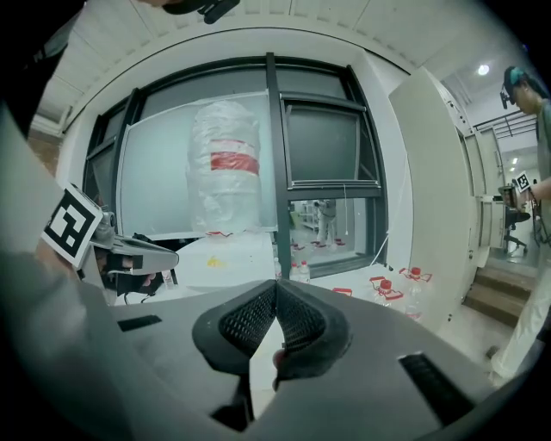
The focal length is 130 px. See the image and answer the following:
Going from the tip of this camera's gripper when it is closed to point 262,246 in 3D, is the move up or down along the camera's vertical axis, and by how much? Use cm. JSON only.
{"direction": "down", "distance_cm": 3.0}

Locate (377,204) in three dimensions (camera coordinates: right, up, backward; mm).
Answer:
(939, 113, -1022)

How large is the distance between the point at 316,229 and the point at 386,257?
0.71 metres

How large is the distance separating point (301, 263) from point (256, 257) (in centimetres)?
56.0

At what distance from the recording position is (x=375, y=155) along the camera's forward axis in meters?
0.94

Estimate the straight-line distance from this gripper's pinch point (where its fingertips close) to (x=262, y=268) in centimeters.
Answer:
25.1

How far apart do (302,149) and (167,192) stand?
4.084 ft

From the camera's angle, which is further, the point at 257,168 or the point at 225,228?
the point at 257,168

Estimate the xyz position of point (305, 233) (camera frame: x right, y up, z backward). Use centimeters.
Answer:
(27.2, -15.9, -118.1)

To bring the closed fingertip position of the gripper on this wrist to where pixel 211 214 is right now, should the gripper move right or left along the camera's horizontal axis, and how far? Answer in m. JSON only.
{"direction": "left", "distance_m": 0.177}

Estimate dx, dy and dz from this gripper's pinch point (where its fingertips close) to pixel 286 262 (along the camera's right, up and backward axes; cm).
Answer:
(8.6, -29.2, -84.4)

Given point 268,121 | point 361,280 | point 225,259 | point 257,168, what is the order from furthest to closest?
1. point 268,121
2. point 361,280
3. point 257,168
4. point 225,259

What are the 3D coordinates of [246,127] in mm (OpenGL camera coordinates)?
(-94, 290, -367)

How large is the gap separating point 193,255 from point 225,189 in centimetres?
20.9

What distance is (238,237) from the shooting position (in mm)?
409

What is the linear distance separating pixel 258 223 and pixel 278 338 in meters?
0.42

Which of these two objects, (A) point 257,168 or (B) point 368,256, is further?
(B) point 368,256

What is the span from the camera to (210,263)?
1.058 feet

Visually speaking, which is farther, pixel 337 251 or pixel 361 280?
pixel 337 251

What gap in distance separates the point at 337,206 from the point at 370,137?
742 millimetres

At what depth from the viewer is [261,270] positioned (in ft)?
1.11

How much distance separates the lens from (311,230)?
3.886 ft

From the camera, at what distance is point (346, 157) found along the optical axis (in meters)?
1.11

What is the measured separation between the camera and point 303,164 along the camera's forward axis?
1054mm

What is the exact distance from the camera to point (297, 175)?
3.443 ft

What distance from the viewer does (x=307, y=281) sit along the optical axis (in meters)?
0.79

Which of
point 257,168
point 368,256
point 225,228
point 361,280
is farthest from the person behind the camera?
point 368,256
